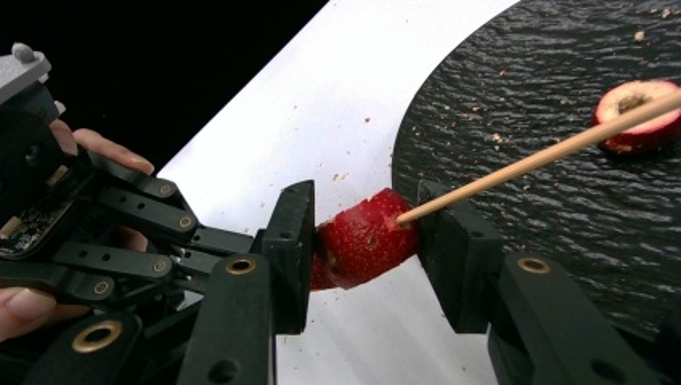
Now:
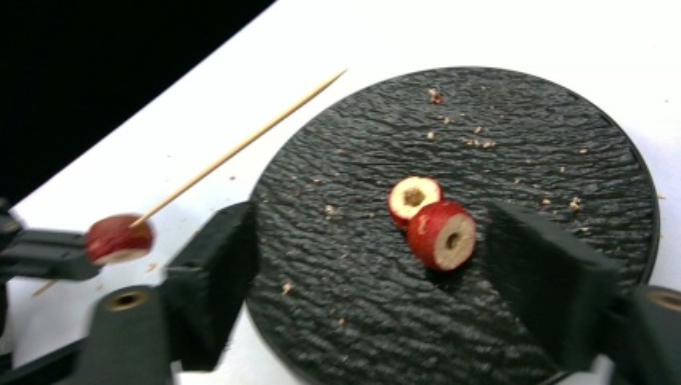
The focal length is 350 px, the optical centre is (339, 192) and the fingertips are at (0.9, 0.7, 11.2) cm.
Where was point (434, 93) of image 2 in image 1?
out of view
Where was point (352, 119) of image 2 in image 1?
[515, 35]
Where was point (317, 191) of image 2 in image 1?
[477, 120]
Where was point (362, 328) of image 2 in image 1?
[571, 267]
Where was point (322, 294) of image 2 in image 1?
[502, 229]
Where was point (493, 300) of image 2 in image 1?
out of view
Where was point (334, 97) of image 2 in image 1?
[486, 13]
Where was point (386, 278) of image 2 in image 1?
[592, 210]
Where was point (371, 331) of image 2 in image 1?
[586, 271]
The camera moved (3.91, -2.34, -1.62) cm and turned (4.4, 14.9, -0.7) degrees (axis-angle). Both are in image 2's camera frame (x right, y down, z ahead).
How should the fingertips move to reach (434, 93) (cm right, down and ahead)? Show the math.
In image 1: out of view, so can't triangulate
Estimated depth: about 23.3 cm
Right of the camera = (x - centre x) * depth / focal length = (434 - 339) * 23.3 / 350 = 6.3 cm
Down from the camera = (y - centre y) * depth / focal length = (93 - 192) * 23.3 / 350 = -6.6 cm
Offset = (right, down, depth) - fingertips = (6.3, -6.6, 23.3) - (0.9, 0.7, 11.2) = (5.4, -7.3, 12.1) cm
If I closed now, would that point be between the fingertips? no
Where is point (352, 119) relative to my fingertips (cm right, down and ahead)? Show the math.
In image 1: (515, 35)
Lens distortion: small
With the camera's turn undone = (515, 35) rotated by (-4.4, -14.9, 0.7) degrees = (410, 80)
Shift in x = 410 - 352 = 58 px
Pixels from centre = 410 - 339 = 71 px
Depth = (focal length * move right - pixels from centre * move ahead) / shift = (350 * 3.91 - 71 * (-1.62)) / 58 = (1368.5 - (-115.02)) / 58 = 1483.52 / 58 = 25.6 cm
Right of the camera = (x - centre x) * depth / focal length = (352 - 339) * 25.6 / 350 = 1.0 cm
Down from the camera = (y - centre y) * depth / focal length = (119 - 192) * 25.6 / 350 = -5.3 cm
Offset = (right, down, depth) - fingertips = (1.0, -5.3, 25.6) - (0.9, 0.7, 11.2) = (0.1, -6.0, 14.4) cm
If I closed now, would that point be between the fingertips? no
